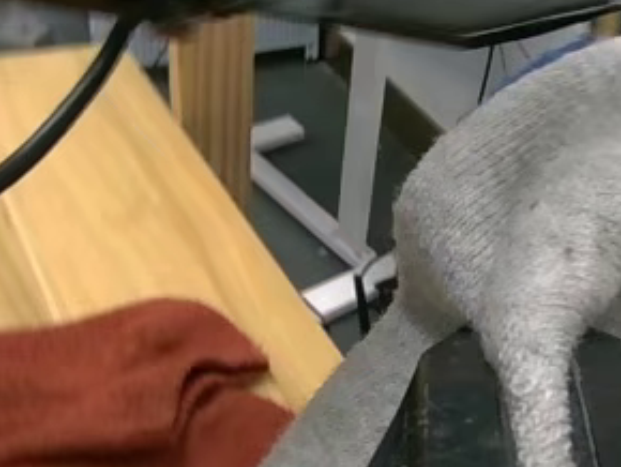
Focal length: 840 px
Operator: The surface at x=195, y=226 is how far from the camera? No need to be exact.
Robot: 401 millimeters
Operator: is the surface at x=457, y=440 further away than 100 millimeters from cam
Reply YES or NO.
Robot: NO
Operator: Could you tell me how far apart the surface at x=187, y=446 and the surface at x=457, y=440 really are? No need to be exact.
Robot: 243 millimeters
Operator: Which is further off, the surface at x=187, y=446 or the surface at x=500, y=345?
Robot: the surface at x=187, y=446
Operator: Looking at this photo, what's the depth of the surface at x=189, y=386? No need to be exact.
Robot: 318 millimeters
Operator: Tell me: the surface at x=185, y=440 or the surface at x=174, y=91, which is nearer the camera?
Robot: the surface at x=185, y=440
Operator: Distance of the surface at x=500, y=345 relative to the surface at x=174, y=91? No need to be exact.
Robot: 466 millimeters
